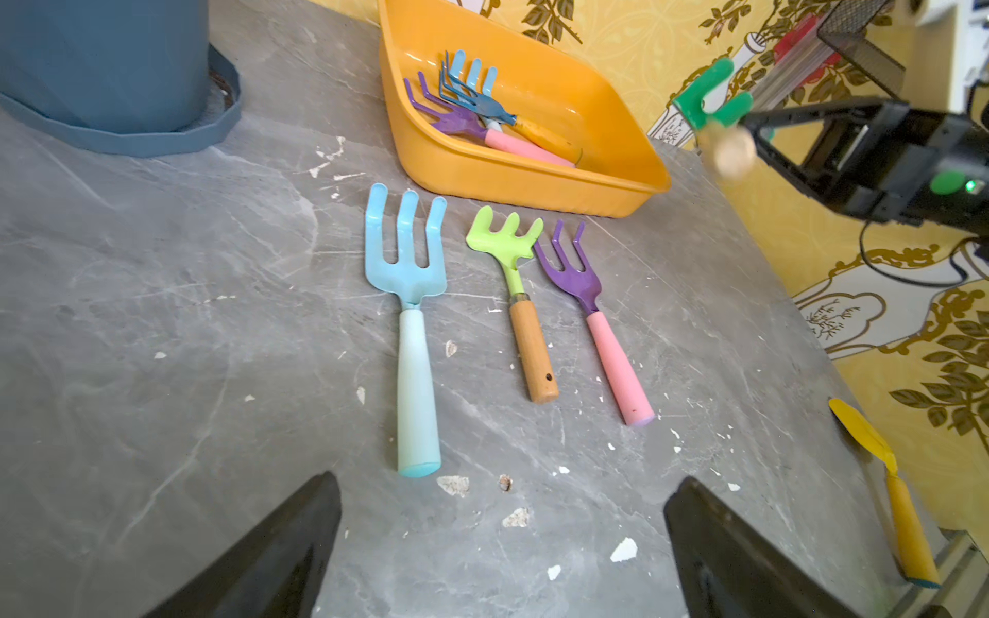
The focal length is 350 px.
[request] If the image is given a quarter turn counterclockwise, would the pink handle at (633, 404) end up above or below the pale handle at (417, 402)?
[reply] Above
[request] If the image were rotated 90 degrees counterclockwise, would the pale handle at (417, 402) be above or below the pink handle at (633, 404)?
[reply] Below
